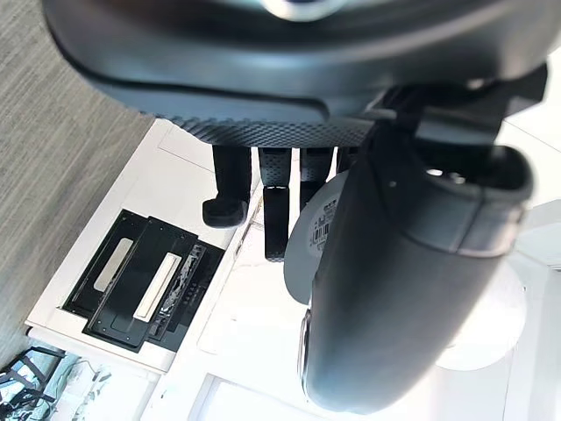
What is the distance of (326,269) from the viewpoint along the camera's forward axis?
2.50 inches

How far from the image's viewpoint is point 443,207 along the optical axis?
0.042 m

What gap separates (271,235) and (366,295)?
11.0 cm

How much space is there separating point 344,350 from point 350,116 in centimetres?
5.4

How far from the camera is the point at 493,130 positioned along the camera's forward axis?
1.74 inches

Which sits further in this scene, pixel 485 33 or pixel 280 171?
pixel 280 171

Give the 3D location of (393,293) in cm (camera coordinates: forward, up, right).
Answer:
(5.1, -1.4, 2.0)

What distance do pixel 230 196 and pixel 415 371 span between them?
0.112 meters

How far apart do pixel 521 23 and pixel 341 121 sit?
38mm

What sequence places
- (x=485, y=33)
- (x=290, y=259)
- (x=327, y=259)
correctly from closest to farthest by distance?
(x=485, y=33)
(x=327, y=259)
(x=290, y=259)

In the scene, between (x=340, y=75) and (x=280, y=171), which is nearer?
(x=340, y=75)

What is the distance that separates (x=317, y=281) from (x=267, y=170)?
0.089 metres

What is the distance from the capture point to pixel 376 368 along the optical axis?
0.208ft

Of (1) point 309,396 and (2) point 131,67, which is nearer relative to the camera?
(2) point 131,67

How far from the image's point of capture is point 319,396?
0.255 feet

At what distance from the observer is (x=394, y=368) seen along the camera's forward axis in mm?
63

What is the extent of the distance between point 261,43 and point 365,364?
70 mm

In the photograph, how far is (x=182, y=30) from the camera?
38 mm

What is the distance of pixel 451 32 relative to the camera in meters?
0.036

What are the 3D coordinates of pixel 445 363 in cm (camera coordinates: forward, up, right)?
(9.4, -5.1, 5.6)

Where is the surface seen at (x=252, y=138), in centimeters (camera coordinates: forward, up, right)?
(9.4, 3.0, -1.4)

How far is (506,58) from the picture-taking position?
39 millimetres

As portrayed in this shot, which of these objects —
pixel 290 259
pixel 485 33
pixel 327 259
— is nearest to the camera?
pixel 485 33
